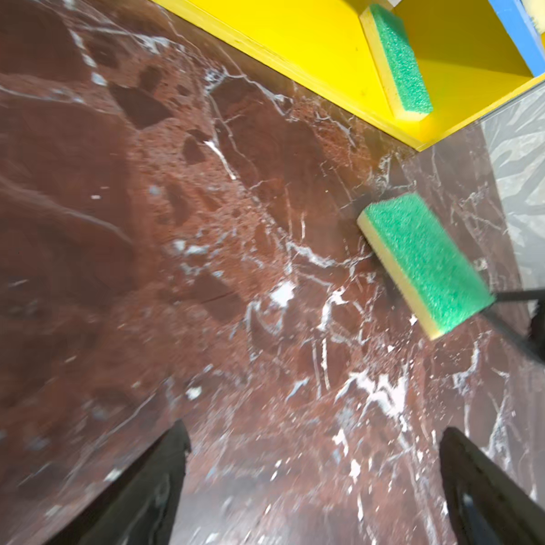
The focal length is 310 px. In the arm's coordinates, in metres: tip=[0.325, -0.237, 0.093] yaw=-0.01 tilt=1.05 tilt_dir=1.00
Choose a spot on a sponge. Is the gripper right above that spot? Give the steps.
Sponge: at (442, 286)
Spot straight below the gripper: (199, 425)
Gap right in the image ≈ 0.168 m
Gap up in the image ≈ 0.090 m
Image right, in the arm's axes = (cos(yaw), sin(yaw)) = (cos(-0.01), sin(-0.01)) = (1.000, -0.010)
Image up, in the arm's axes = (-sin(yaw), cos(yaw)) = (0.010, 1.000)
Move = gap right × image right + gap up × image up = 0.168 × (1.000, -0.010) + 0.090 × (0.010, 1.000) = (0.169, 0.088) m
Target = tip + move = (0.325, -0.237) + (0.169, 0.088) = (0.494, -0.149) m
Length of the move = √(0.169² + 0.088²) = 0.191 m
Lined up (within 0.02 m)? 0.191 ≥ 0.02, so no
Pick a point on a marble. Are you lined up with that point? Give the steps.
Marble: at (130, 271)
Spot straight below the gripper: (199, 425)
Gap right in the image ≈ -0.043 m
Gap up in the image ≈ 0.067 m
Image right, in the arm's axes = (cos(yaw), sin(yaw)) = (cos(-0.01), sin(-0.01)) = (1.000, -0.010)
Image up, in the arm's axes = (-sin(yaw), cos(yaw)) = (0.010, 1.000)
Move = gap right × image right + gap up × image up = -0.043 × (1.000, -0.010) + 0.067 × (0.010, 1.000) = (-0.042, 0.067) m
Target = tip + move = (0.325, -0.237) + (-0.042, 0.067) = (0.283, -0.170) m
Length of the move = √((-0.042)² + 0.067²) = 0.079 m
Lined up (within 0.02 m)? 0.079 ≥ 0.02, so no
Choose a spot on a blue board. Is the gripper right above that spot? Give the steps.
Blue board: at (520, 38)
Spot straight below the gripper: (199, 425)
Gap right in the image ≈ 0.179 m
Gap up in the image ≈ 0.274 m
Image right, in the arm's axes = (cos(yaw), sin(yaw)) = (cos(-0.01), sin(-0.01)) = (1.000, -0.010)
Image up, in the arm's axes = (-sin(yaw), cos(yaw)) = (0.010, 1.000)
Move = gap right × image right + gap up × image up = 0.179 × (1.000, -0.010) + 0.274 × (0.010, 1.000) = (0.182, 0.272) m
Target = tip + move = (0.325, -0.237) + (0.182, 0.272) = (0.507, 0.035) m
Length of the move = √(0.182² + 0.272²) = 0.327 m
Lined up (within 0.02 m)? 0.327 ≥ 0.02, so no
